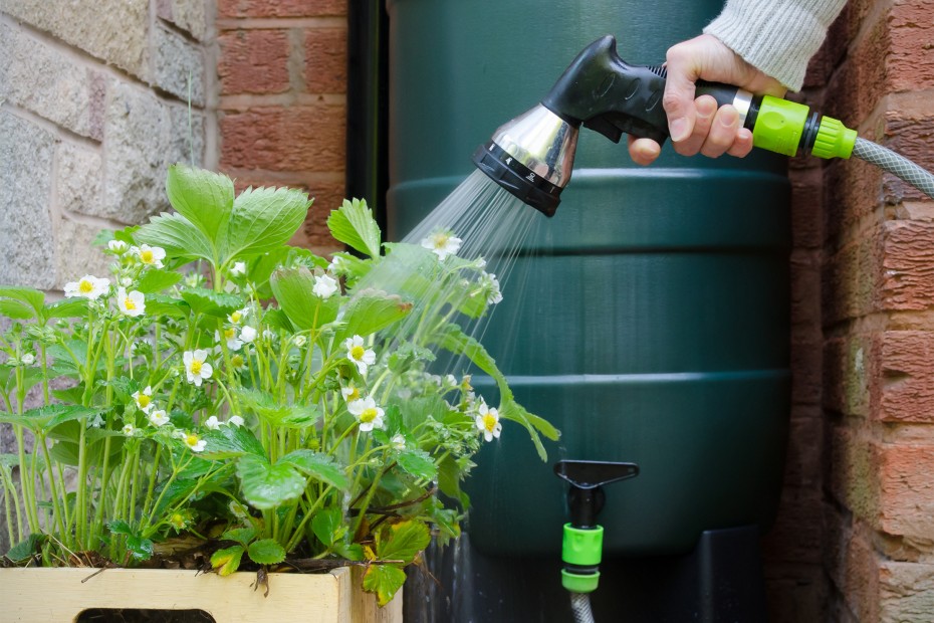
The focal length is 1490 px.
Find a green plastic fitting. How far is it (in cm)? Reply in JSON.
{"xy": [581, 557], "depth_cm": 124.4}
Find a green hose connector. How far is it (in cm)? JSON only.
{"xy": [798, 130], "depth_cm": 101.3}
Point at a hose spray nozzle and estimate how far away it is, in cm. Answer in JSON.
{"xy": [633, 114], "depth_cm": 105.3}
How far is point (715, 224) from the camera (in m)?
1.319
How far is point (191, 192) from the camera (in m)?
0.923
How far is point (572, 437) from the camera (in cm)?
128.9
